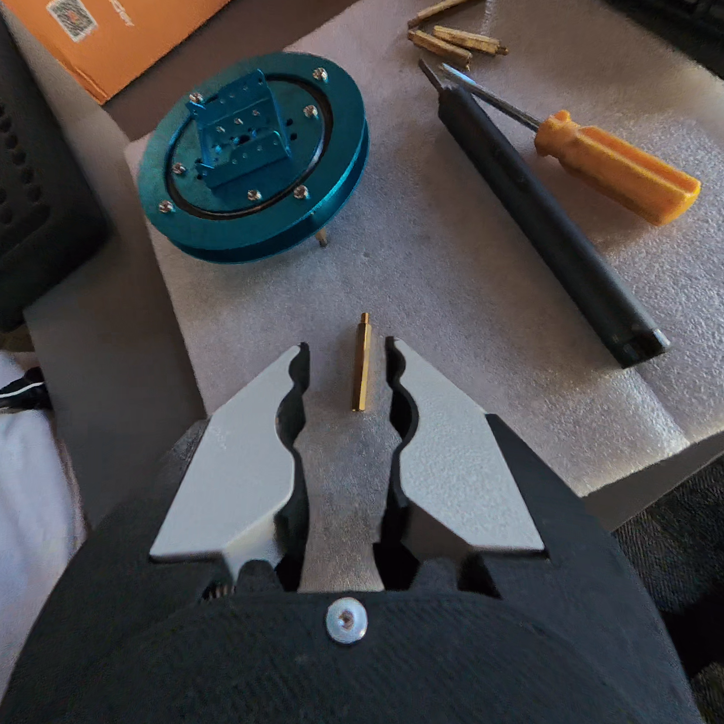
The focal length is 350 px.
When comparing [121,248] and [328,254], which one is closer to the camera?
[328,254]

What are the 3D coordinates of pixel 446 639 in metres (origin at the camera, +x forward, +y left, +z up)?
(0.047, -0.012, -0.038)

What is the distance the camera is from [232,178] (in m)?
0.167

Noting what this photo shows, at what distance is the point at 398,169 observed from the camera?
193 millimetres

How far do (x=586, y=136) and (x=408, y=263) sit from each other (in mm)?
89

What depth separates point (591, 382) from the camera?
0.459 feet

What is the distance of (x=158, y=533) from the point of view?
0.063 m

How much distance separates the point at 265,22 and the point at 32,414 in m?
0.308

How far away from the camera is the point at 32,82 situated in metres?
0.302

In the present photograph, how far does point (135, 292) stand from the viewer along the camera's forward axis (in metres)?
0.210

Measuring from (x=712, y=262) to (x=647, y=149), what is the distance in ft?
0.201

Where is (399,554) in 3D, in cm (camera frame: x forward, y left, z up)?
(13.4, -1.4, -7.5)

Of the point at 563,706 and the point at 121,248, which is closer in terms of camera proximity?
the point at 563,706

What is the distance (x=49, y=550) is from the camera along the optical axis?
17.0 centimetres

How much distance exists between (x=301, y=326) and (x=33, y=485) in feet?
0.548

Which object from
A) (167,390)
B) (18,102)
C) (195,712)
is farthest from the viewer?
(18,102)

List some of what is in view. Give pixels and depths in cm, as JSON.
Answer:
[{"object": "orange box", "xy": [115, 3], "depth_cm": 24.1}, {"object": "brass standoff", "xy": [361, 361], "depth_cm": 15.5}, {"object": "orange-handled screwdriver", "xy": [613, 166], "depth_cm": 15.1}, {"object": "bracket", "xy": [250, 157], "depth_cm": 16.2}]

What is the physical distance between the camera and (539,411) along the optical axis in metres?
0.141
